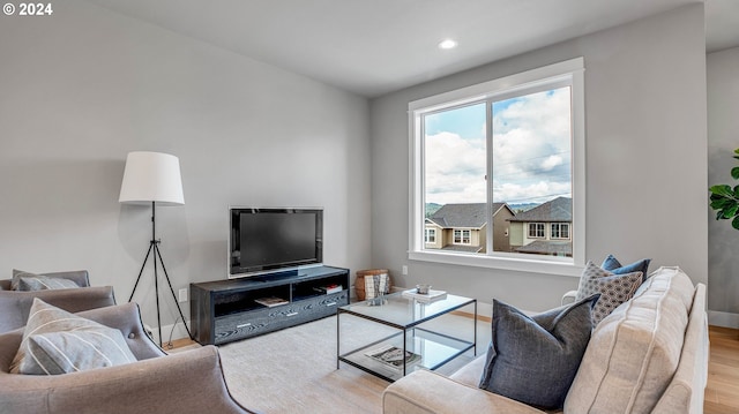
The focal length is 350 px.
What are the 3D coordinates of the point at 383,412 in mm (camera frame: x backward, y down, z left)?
(-1204, 701, -49)

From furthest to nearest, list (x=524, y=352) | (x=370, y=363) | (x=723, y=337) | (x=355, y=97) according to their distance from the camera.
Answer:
1. (x=355, y=97)
2. (x=723, y=337)
3. (x=370, y=363)
4. (x=524, y=352)

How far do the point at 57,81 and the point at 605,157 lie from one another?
14.6 feet

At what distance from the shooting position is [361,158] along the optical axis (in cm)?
489

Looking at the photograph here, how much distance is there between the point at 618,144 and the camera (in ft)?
10.1

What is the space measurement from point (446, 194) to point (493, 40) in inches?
69.9

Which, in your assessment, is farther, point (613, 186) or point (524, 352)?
point (613, 186)

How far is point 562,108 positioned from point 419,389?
3.28 meters

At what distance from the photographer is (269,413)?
202cm

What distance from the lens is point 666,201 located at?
2881mm

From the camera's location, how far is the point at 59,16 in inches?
102

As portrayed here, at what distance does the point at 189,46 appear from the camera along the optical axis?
3.23 m

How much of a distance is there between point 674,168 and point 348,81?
3.34 metres

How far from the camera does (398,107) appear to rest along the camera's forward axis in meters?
4.68

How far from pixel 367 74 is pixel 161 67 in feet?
6.88

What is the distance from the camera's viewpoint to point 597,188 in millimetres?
3197

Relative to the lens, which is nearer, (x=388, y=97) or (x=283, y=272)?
(x=283, y=272)

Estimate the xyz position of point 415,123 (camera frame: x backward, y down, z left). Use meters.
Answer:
(-4.55, -1.07, -0.59)

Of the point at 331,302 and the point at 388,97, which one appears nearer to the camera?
the point at 331,302

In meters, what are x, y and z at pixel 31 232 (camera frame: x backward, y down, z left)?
(-2.46, 0.18, 2.36)

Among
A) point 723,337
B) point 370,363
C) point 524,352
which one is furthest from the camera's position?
point 723,337

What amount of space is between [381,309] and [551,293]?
1.86 metres

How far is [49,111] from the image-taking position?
100.0 inches
